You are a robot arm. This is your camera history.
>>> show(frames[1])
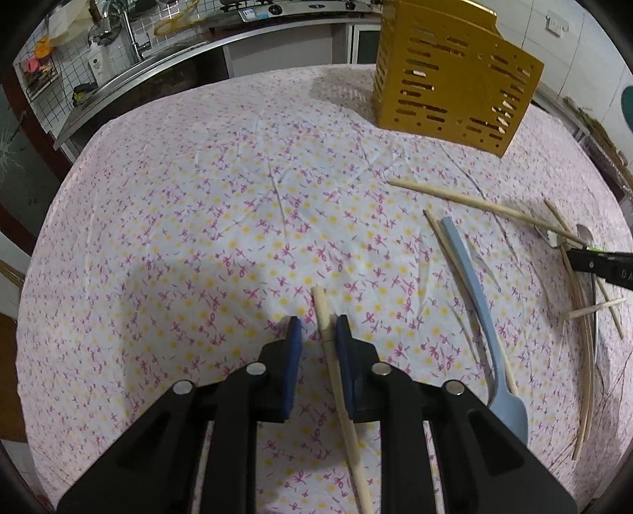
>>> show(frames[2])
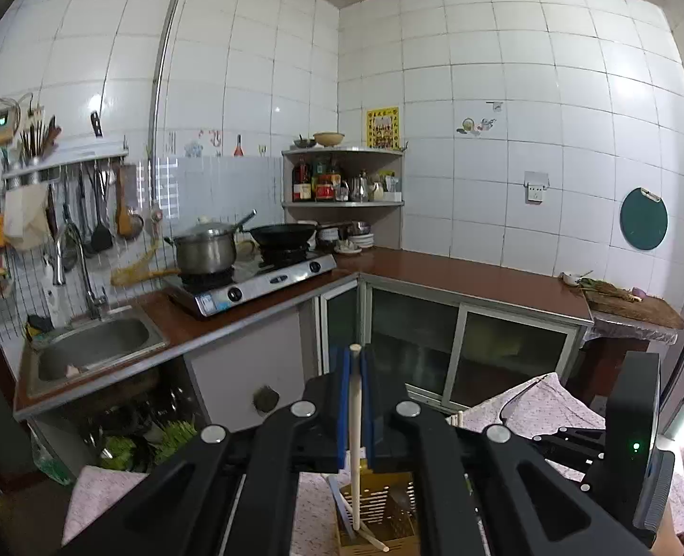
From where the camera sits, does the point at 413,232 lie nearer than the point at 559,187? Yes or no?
No
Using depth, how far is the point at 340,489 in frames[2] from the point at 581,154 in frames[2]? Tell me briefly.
69.3 inches
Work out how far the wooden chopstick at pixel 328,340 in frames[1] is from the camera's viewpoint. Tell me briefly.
Roughly 4.7 inches from the viewpoint.
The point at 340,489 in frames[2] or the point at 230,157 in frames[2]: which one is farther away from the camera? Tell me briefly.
The point at 230,157 in frames[2], I'd say.
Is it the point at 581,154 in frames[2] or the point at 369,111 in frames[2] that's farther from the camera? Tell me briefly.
The point at 369,111 in frames[2] is the farther one.
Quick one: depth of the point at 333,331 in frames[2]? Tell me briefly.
Roughly 54.9 inches from the viewpoint.
